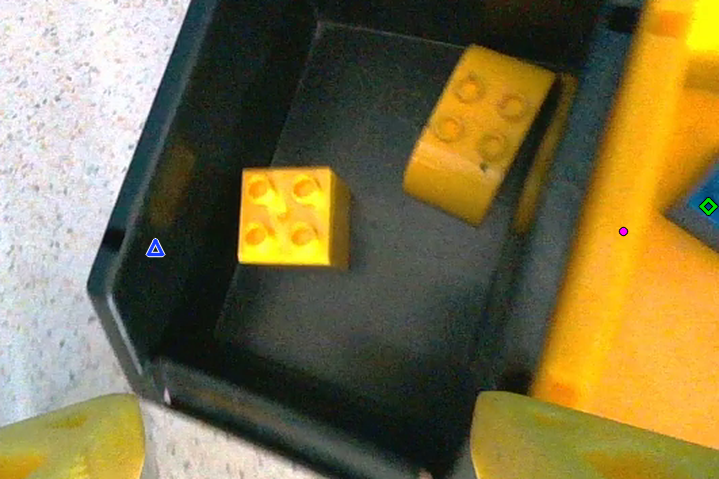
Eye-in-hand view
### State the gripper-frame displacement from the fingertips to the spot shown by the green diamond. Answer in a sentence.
The fingertips need to go 12.6 cm right, 0.5 cm up and 8.1 cm forward.

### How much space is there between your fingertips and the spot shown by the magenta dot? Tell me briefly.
8.1 cm away.

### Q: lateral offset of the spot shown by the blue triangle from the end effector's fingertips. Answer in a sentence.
I'd say 4.6 cm left.

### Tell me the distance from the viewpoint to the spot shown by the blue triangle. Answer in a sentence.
The depth is 16.5 cm.

